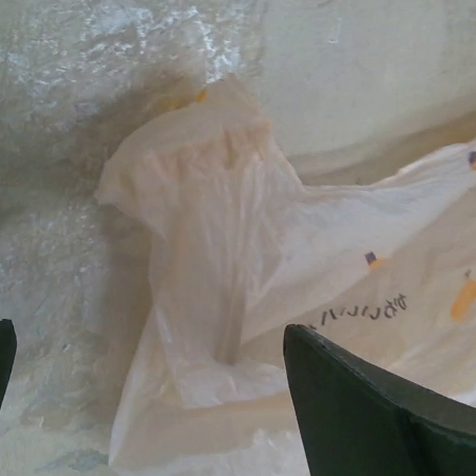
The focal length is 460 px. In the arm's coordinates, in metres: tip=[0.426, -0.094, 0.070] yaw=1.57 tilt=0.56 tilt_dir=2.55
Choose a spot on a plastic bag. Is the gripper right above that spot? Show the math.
Plastic bag: pixel (439, 266)
Where the gripper would land: (109, 267)
Offset right in the image ≈ 0.177 m
Offset up in the image ≈ -0.016 m
Image right, in the arm's axes = (cos(yaw), sin(yaw)) = (cos(1.57), sin(1.57)) = (0.001, 1.000)
Image up, in the arm's axes = (-sin(yaw), cos(yaw)) = (-1.000, 0.001)
Move = offset right * image right + offset up * image up = 0.177 * (0.001, 1.000) + (-0.016) * (-1.000, 0.001) = (0.016, 0.177) m
Goal = tip + move = (0.426, -0.094) + (0.016, 0.177) = (0.442, 0.083) m
Distance to move = sqrt(0.016^2 + 0.177^2) = 0.178 m
Lined up (within 0.02 m)? 0.178 >= 0.02, so no
